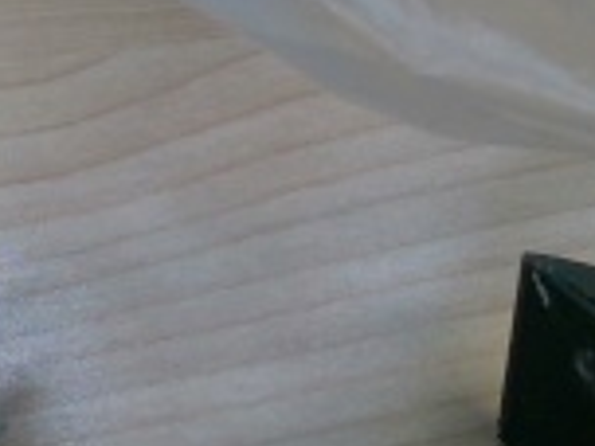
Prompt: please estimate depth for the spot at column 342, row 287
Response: 119 mm

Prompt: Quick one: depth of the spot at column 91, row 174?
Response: 124 mm

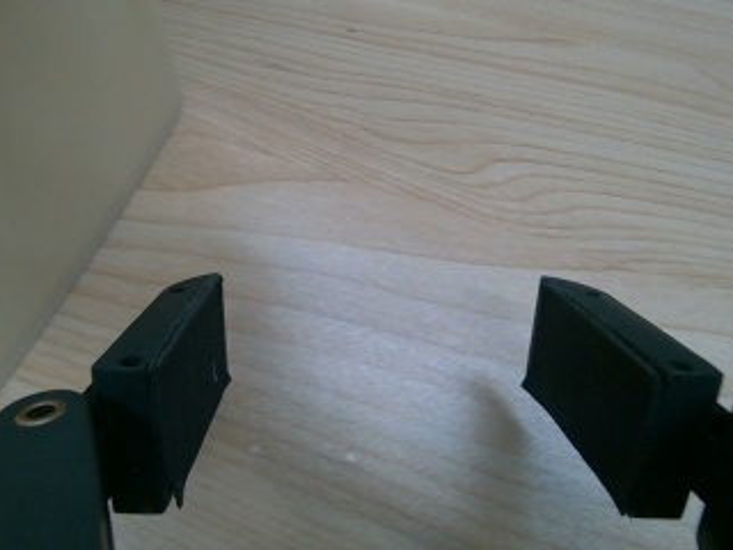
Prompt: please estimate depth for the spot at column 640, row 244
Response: 142 mm

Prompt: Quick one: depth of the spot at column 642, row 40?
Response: 192 mm

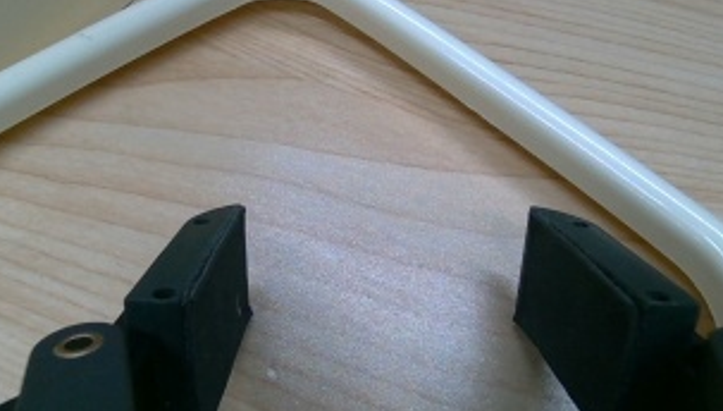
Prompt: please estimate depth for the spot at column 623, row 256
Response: 77 mm

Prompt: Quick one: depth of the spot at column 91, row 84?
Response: 138 mm

